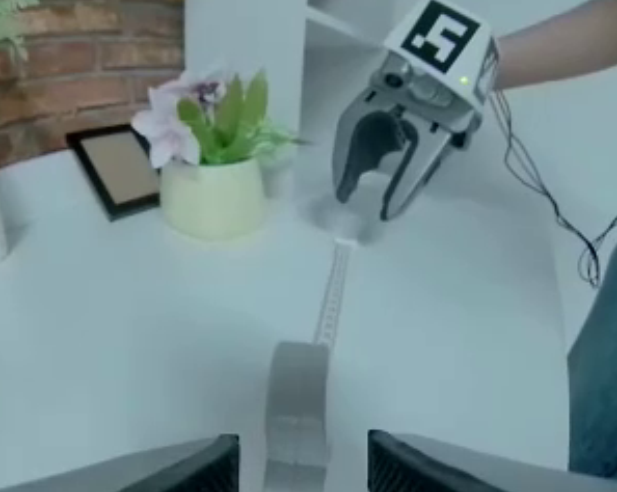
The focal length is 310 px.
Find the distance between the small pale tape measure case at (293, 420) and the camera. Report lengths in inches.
About 6.0 in.

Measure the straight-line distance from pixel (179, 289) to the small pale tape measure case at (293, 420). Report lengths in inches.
They're about 6.0 in apart.

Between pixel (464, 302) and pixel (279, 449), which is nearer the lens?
Pixel (279, 449) is nearer.

